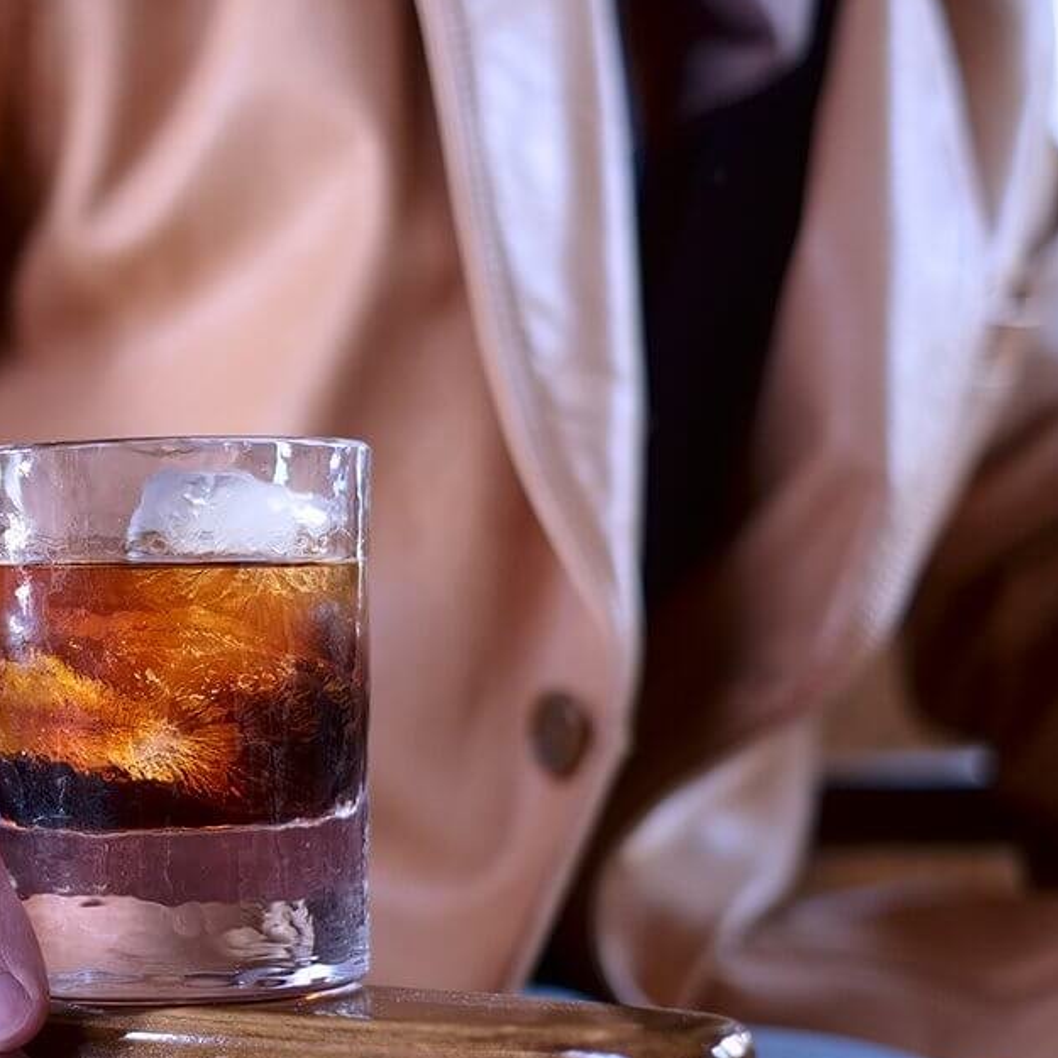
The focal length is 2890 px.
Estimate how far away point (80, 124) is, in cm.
75.1
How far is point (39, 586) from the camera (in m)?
0.494
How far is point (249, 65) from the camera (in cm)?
71.5
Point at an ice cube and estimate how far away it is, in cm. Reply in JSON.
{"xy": [225, 518], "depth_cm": 48.7}
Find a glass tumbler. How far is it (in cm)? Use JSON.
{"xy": [170, 705], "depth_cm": 48.6}
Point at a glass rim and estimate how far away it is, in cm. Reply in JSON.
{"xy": [158, 439], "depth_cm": 47.4}
